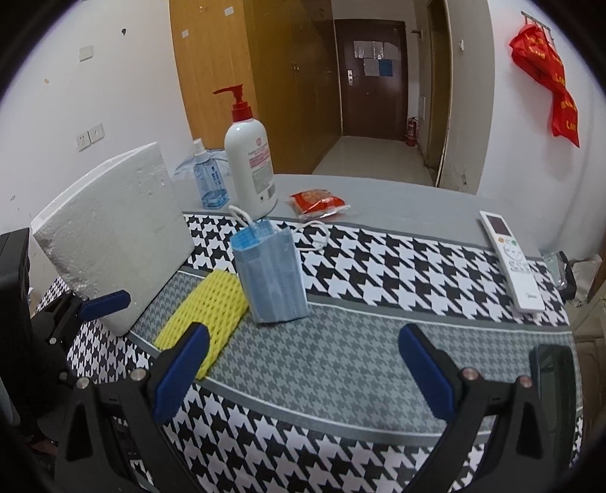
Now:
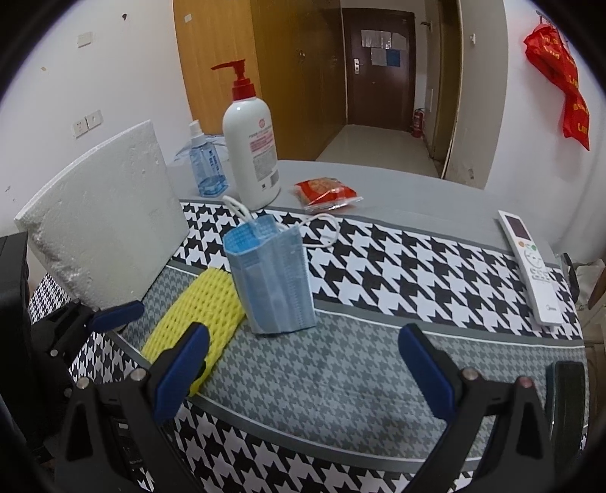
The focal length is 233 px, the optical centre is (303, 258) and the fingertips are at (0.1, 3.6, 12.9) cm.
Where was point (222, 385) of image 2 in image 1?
[228, 368]
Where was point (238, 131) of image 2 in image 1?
[238, 148]
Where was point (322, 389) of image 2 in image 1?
[315, 369]
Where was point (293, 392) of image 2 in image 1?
[289, 372]
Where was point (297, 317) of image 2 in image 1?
[292, 307]
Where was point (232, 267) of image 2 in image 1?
[237, 263]
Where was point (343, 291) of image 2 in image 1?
[332, 286]
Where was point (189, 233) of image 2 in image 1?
[195, 241]
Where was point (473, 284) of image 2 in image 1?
[452, 277]
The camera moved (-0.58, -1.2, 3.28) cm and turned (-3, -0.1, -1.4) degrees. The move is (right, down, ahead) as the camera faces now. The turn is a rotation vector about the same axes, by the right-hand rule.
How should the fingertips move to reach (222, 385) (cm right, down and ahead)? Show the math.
Match in image 1: (228, 368)
Lens distortion: too large to triangulate
Depth ≈ 15.0 cm
Right of the camera ≈ -6.1 cm
Down from the camera ≈ 9.6 cm
Offset = (right, down, depth) - fingertips = (-6.1, 9.6, 15.0) - (0.1, 3.6, 12.9) = (-6.2, 6.0, 2.1) cm
Between the fingers? no
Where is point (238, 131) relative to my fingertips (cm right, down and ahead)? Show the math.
Match in image 1: (238, 148)
Lens distortion: too large to triangulate
Depth ≈ 22.6 cm
Right of the camera ≈ -7.3 cm
Down from the camera ≈ -14.3 cm
Offset = (right, down, depth) - fingertips = (-7.3, -14.3, 22.6) - (0.1, 3.6, 12.9) = (-7.4, -17.9, 9.7) cm
Between the fingers? no
